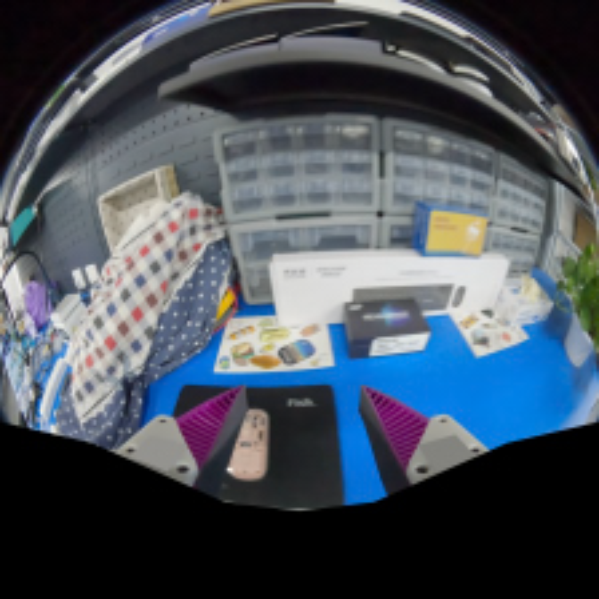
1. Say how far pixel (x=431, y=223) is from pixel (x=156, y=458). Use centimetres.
That's roughly 43.6 centimetres.
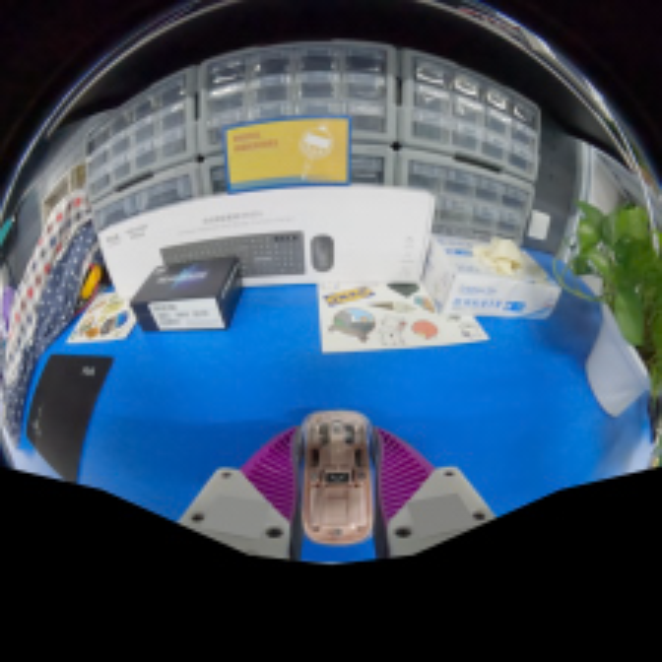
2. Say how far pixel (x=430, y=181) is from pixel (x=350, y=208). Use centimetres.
That's roughly 15.2 centimetres.
